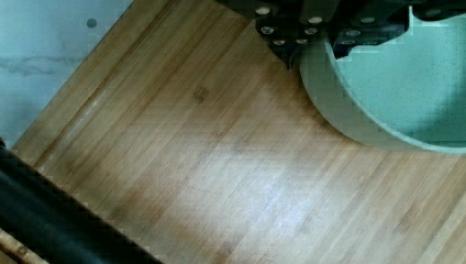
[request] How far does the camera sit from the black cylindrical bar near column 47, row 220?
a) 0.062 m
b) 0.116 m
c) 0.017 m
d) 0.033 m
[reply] b) 0.116 m
